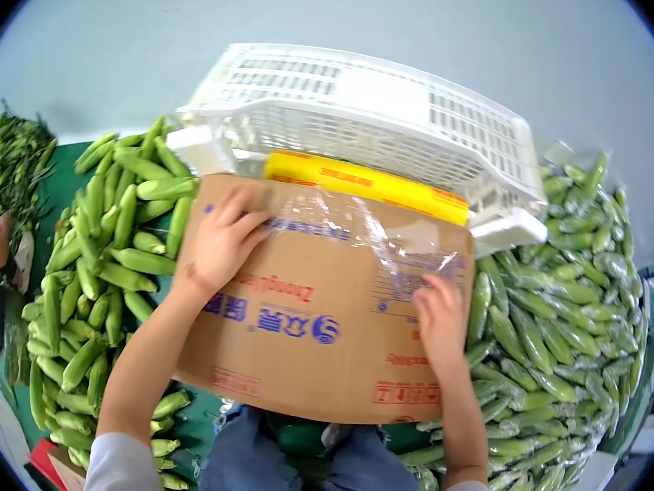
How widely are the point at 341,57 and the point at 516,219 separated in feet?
1.12

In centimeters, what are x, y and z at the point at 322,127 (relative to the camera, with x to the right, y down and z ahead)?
(-0.9, -22.7, 44.8)

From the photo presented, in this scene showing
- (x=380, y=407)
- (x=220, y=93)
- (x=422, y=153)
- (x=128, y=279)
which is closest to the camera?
(x=220, y=93)

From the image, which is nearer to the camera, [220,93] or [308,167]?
[220,93]

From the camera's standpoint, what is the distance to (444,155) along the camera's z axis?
16.63 inches

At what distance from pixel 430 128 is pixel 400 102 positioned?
53 mm

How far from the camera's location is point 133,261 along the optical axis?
520 mm

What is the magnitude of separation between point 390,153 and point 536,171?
0.943 ft

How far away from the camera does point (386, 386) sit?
318mm

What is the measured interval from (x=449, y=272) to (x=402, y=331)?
12.8cm

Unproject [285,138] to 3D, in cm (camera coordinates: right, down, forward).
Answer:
(-8.7, -22.8, 49.9)

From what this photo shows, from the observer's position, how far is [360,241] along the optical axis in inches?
14.66

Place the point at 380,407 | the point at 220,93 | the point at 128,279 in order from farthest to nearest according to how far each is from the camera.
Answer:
the point at 128,279
the point at 380,407
the point at 220,93

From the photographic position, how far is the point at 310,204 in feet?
1.26

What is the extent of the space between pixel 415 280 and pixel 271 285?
215mm

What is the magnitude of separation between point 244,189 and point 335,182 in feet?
0.58

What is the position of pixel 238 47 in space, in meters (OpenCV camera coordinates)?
(-0.140, -0.313, 0.289)

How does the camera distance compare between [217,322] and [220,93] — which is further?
[217,322]

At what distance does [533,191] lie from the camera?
0.26m

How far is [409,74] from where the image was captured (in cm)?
29.8

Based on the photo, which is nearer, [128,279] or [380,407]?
[380,407]

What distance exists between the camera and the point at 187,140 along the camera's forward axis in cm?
28.5

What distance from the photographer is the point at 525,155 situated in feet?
0.90
